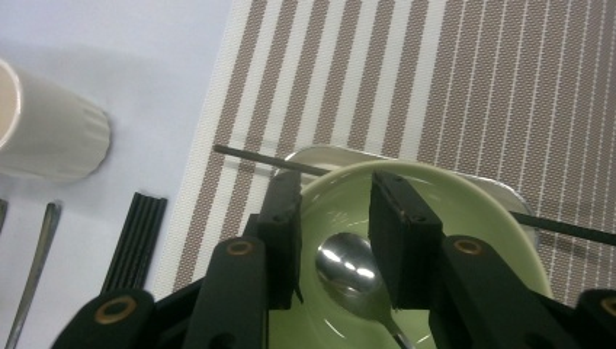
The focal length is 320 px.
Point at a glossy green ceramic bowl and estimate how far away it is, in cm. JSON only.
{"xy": [315, 326], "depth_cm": 17.1}
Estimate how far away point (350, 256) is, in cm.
17.1
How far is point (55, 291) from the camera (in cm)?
21.6
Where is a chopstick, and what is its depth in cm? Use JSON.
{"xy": [127, 272], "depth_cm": 21.0}
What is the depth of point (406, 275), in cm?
7.5
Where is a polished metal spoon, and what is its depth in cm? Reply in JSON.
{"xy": [349, 275], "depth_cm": 16.6}
